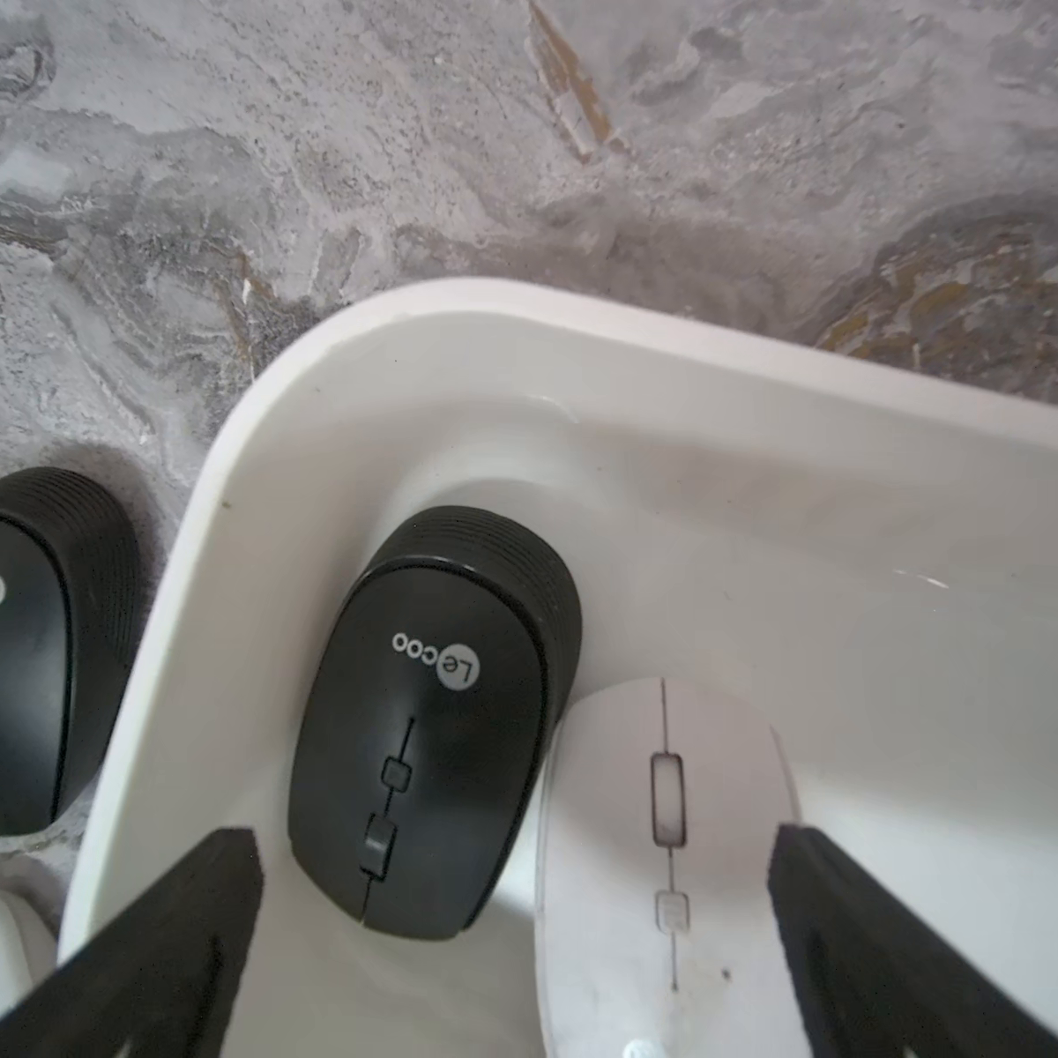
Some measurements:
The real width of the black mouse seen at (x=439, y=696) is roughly 2 inches.
